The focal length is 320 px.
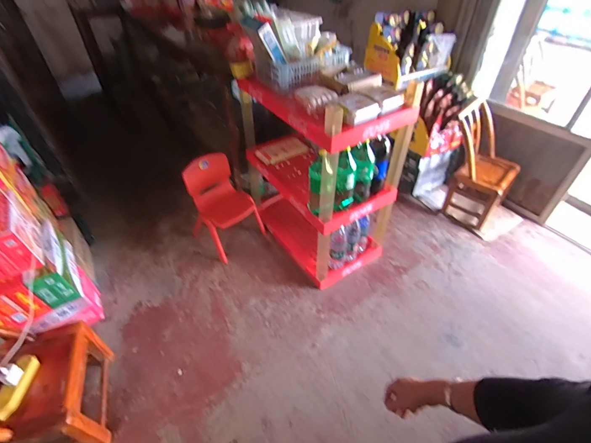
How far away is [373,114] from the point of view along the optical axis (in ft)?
3.75

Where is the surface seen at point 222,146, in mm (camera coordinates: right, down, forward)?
(-504, -523, 2213)

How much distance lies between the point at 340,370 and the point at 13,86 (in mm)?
2046

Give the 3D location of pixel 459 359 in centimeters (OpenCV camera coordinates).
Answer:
(69.7, 58.8, 135.8)

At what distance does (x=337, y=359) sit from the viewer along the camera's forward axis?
1.39 metres

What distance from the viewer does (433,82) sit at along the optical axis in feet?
6.02

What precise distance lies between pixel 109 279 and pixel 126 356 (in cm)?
44.9

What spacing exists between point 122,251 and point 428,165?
1.84m

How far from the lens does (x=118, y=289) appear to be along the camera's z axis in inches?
64.09

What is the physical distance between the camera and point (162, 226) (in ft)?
6.36

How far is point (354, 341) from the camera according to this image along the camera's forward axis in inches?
58.39

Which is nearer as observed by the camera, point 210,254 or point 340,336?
point 340,336

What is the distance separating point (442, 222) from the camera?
1887 millimetres

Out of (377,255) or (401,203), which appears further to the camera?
(401,203)

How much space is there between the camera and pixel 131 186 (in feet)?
7.21

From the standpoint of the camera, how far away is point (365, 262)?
1739 mm

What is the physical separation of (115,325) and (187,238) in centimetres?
58.8

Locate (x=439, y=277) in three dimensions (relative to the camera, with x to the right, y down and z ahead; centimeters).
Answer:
(74.1, 28.9, 164.5)

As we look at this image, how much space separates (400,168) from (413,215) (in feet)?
1.99

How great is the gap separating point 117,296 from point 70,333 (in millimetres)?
445

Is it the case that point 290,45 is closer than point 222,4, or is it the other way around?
point 290,45

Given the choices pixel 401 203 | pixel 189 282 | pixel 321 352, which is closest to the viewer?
pixel 321 352

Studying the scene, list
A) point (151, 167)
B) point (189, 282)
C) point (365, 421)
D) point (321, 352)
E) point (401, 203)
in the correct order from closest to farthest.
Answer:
1. point (365, 421)
2. point (321, 352)
3. point (189, 282)
4. point (401, 203)
5. point (151, 167)
